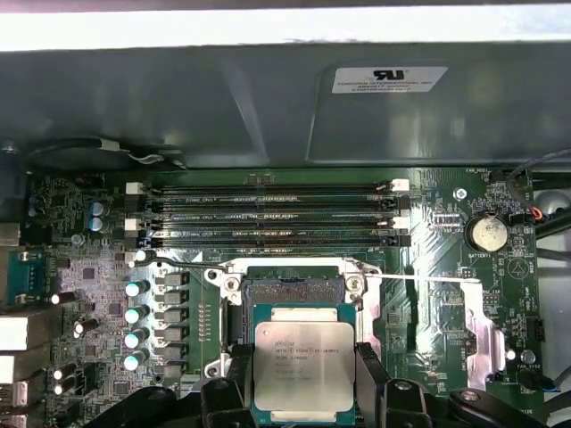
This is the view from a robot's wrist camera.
- Estimate the camera's range to the round coin battery at (488,234). A rough figure will do.
- 201 mm
- Given the cpu at (303,367) and the green motherboard at (437,312), return the one closer to the camera.
- the cpu
- Compared to 10 mm, is the round coin battery at (488,234) wider?
- yes
